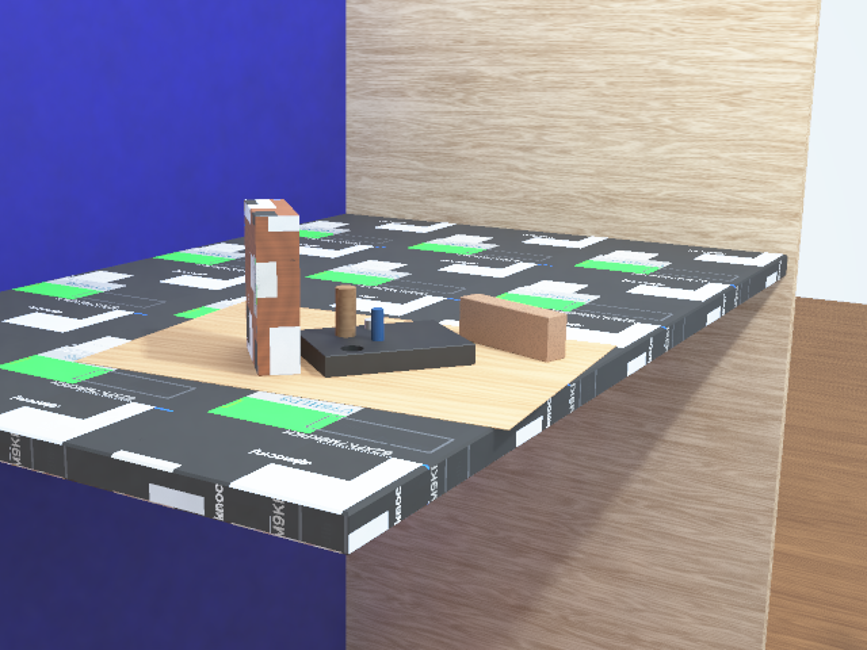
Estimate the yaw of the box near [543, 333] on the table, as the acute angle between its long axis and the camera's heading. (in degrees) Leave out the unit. 43
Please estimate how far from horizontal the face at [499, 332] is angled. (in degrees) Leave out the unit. 90
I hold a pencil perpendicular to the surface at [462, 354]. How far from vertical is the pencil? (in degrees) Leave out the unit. 90
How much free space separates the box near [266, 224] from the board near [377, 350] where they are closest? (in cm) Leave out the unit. 0.6
